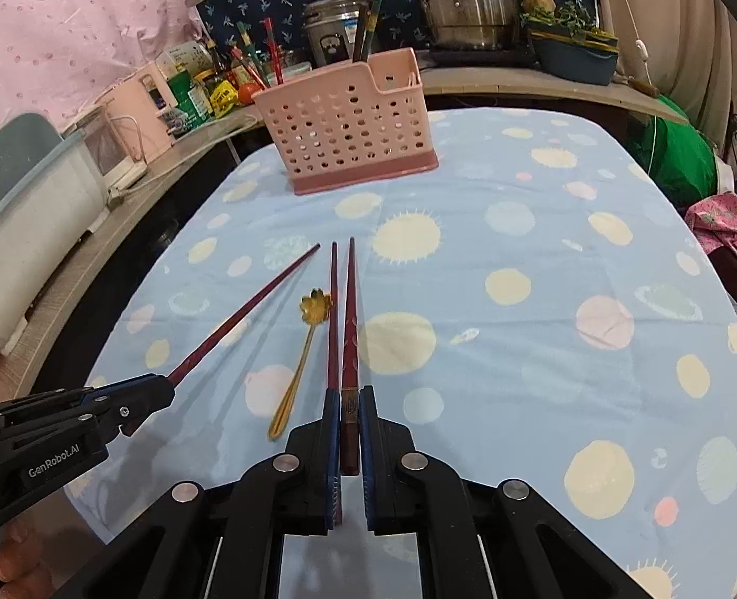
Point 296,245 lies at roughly 32.1 cm from the camera.
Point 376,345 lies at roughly 22.0 cm from the camera.
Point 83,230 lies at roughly 39.2 cm from the camera.
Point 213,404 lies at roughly 21.8 cm from the camera.
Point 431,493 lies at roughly 6.4 cm from the camera.
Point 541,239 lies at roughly 24.5 cm from the camera.
